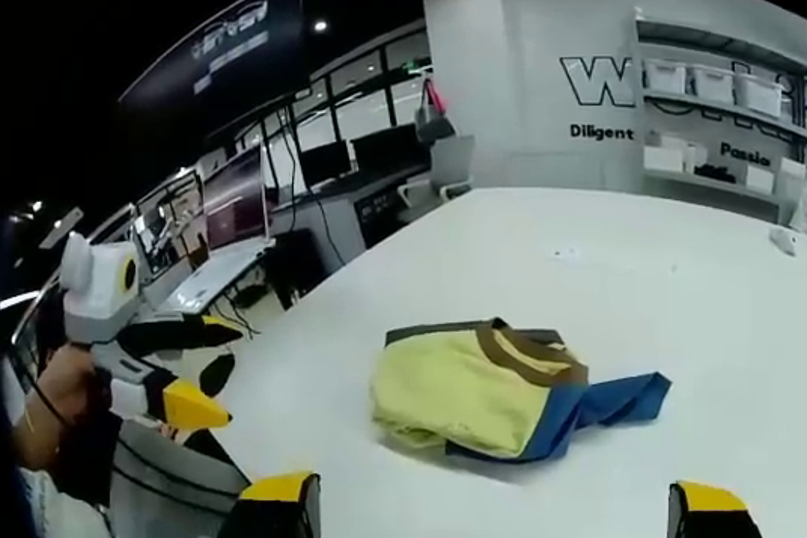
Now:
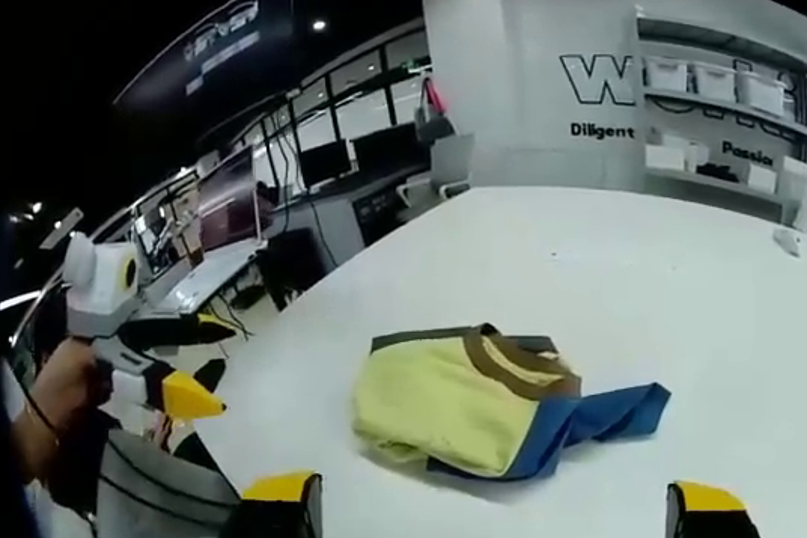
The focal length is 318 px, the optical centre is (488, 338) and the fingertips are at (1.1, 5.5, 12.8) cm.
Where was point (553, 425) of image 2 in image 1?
[563, 411]
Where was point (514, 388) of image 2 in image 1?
[525, 376]
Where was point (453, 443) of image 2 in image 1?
[472, 428]
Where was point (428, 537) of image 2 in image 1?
[445, 517]
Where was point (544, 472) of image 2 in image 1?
[555, 454]
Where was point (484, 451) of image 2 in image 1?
[501, 434]
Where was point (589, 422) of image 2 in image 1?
[596, 408]
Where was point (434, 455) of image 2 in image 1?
[452, 440]
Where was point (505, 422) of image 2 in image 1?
[519, 408]
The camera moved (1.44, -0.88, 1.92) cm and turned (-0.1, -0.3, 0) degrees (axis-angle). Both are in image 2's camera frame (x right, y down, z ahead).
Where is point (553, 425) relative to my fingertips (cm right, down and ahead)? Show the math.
In image 1: (563, 411)
Lens distortion: too large to triangulate
Depth ~ 24.7 cm
Right of the camera ~ 5.3 cm
Down from the camera ~ 7.1 cm
From the fingertips = (right, down, depth) - fingertips = (5.3, 7.1, 24.7) - (1.1, 5.5, 12.8) = (4.2, 1.6, 11.9) cm
Between the fingers? no
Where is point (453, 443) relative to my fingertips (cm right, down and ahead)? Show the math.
In image 1: (472, 428)
Lens distortion: small
Corrected for the turn = (472, 428) rotated by (0.1, 0.3, 0) degrees = (474, 427)
Disparity in x = 474 - 453 = 21 px
Pixels from centre = 474 - 488 = -14 px
Depth = (focal length * move right - pixels from centre * move ahead) / disparity = (318 * 1.44 - (-14) * 1.92) / 21 = (457.92 - (-26.88)) / 21 = 484.8 / 21 = 23.1 cm
Right of the camera ~ -2.6 cm
Down from the camera ~ 8.0 cm
From the fingertips = (right, down, depth) - fingertips = (-2.6, 8.0, 23.1) - (1.1, 5.5, 12.8) = (-3.7, 2.5, 10.3) cm
Between the fingers? no
